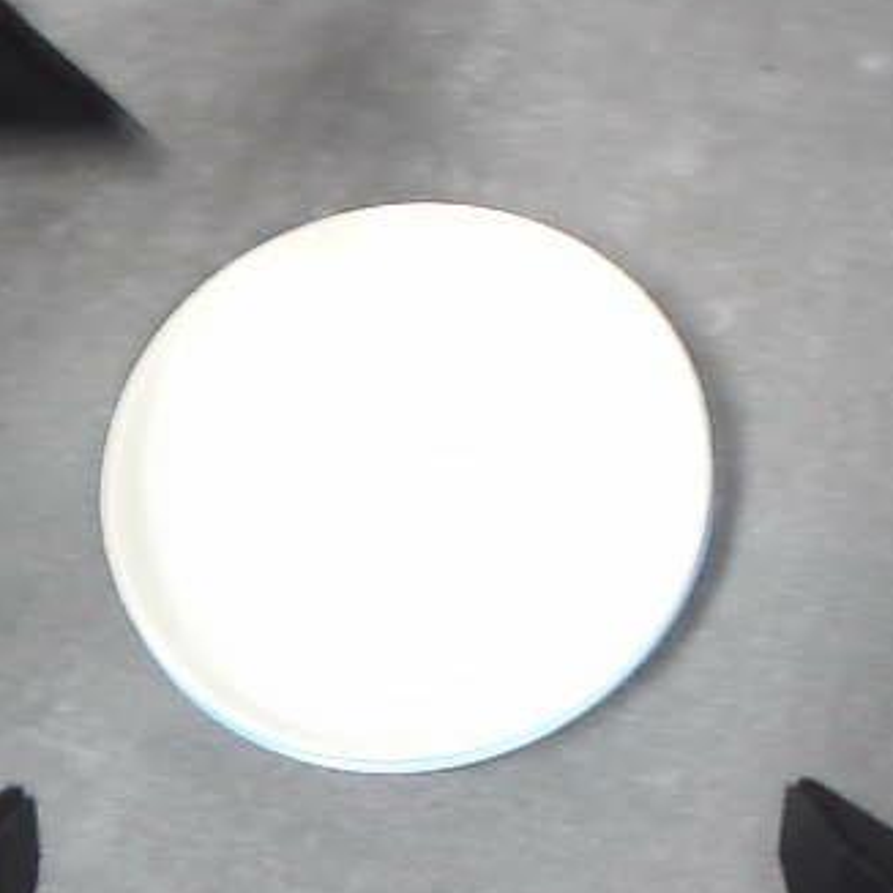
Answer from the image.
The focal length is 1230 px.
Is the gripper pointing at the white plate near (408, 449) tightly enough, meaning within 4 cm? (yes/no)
no
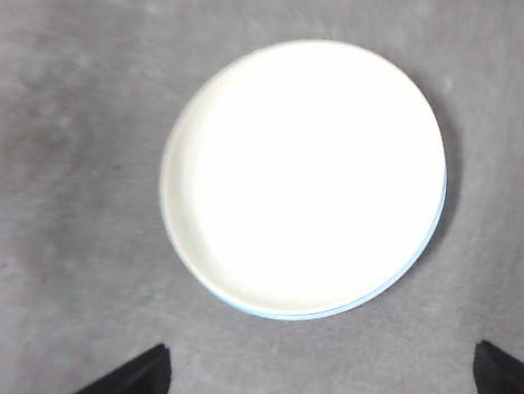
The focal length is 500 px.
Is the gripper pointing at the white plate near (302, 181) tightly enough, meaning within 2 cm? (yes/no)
no
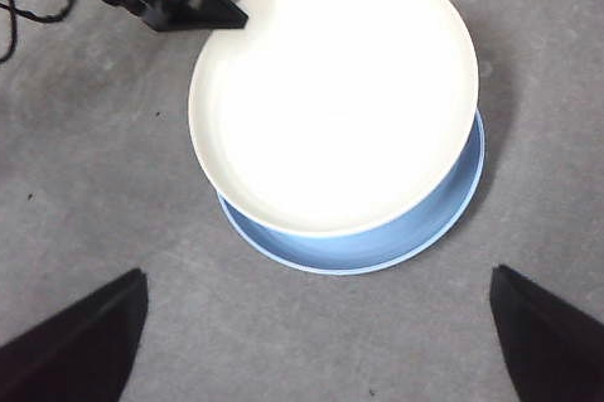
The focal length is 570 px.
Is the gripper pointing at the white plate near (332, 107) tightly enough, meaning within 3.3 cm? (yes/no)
no
